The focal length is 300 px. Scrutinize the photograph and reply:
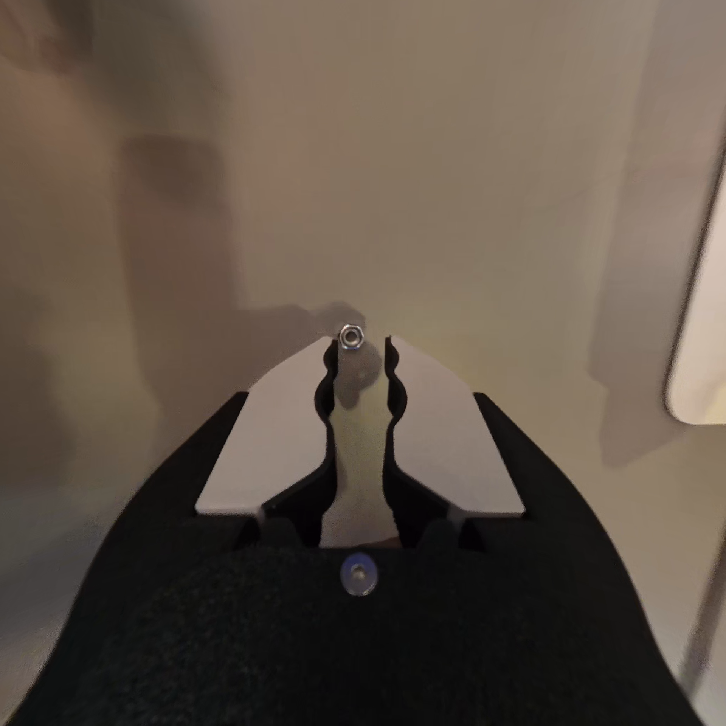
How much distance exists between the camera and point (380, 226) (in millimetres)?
167

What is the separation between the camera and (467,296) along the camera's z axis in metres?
0.18

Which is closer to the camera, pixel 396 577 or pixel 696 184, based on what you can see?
pixel 396 577

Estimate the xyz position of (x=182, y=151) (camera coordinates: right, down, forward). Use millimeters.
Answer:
(-87, -102, 147)

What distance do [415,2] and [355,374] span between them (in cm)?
18.7

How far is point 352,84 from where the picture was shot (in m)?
0.15

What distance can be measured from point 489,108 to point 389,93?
0.05 metres

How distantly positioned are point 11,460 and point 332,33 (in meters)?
0.28

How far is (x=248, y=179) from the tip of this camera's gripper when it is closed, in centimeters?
10.2

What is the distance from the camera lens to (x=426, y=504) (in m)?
0.07

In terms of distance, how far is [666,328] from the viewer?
205mm

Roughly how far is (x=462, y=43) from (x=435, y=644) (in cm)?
23.1

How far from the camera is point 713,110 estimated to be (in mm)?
176

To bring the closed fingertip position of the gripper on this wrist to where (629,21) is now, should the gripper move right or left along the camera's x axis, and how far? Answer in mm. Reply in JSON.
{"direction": "right", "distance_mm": 141}

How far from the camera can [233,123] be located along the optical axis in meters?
0.15

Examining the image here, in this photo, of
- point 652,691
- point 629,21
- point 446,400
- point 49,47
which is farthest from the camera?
point 629,21

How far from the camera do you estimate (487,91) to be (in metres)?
0.16

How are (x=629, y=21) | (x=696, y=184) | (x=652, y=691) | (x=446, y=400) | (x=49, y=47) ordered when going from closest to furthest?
(x=652, y=691) → (x=446, y=400) → (x=49, y=47) → (x=629, y=21) → (x=696, y=184)

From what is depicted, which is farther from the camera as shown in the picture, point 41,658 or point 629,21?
point 41,658

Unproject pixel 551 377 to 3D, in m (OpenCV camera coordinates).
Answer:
(0.125, 0.010, 0.202)

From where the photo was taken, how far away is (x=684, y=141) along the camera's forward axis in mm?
178

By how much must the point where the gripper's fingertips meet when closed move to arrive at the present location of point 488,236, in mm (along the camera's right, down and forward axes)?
(73, -63, 32)

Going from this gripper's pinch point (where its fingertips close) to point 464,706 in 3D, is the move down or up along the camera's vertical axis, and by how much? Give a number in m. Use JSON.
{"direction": "down", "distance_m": 0.052}

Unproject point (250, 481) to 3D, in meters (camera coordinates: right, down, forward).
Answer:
(-0.025, 0.026, 0.068)

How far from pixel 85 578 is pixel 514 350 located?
207 millimetres

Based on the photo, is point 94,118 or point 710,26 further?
point 710,26

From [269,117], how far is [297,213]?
0.04m
